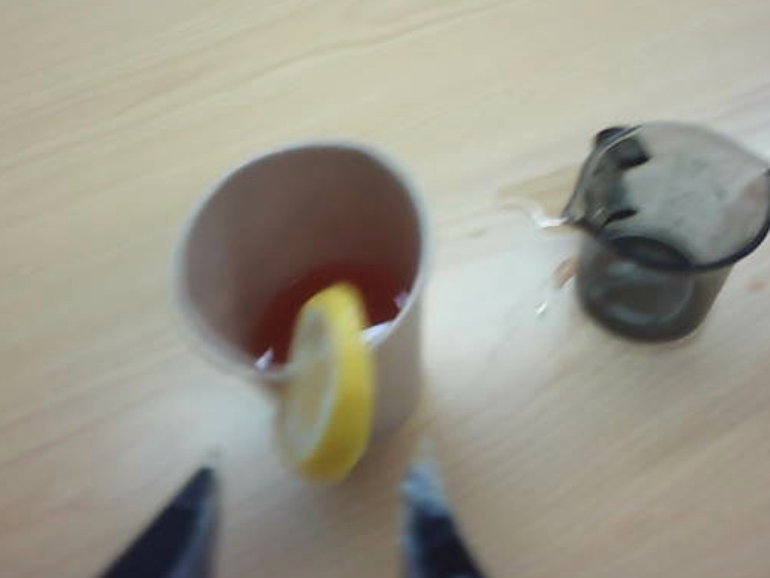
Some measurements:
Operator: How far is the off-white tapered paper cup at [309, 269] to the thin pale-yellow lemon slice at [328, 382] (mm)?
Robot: 98 mm
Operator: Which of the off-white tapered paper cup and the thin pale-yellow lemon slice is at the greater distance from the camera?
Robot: the off-white tapered paper cup
